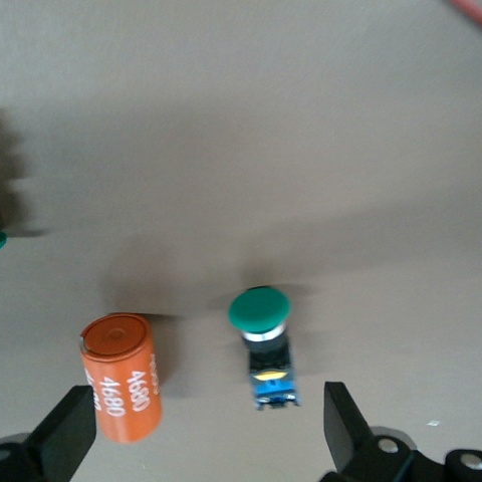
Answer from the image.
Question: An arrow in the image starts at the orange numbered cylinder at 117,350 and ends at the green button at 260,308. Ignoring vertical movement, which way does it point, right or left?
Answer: Right.

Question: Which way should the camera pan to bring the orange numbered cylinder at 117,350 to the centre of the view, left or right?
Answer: Left.

